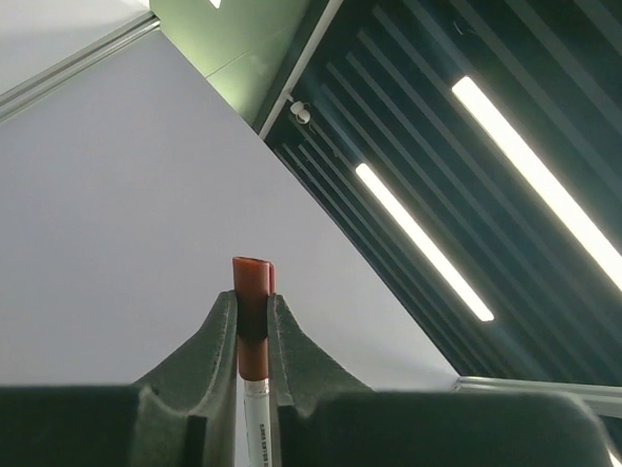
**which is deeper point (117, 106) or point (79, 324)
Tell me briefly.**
Point (117, 106), by depth.

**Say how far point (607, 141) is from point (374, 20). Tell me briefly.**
Close to 1.07 metres.

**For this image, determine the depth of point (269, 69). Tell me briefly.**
Depth: 2.50 metres.

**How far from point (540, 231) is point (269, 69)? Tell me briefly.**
Estimated: 1.59 metres.

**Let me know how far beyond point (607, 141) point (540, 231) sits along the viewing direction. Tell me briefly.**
0.42 metres more distance.

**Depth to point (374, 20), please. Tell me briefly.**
About 2.12 metres.

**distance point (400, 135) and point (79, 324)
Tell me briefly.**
1.98 metres

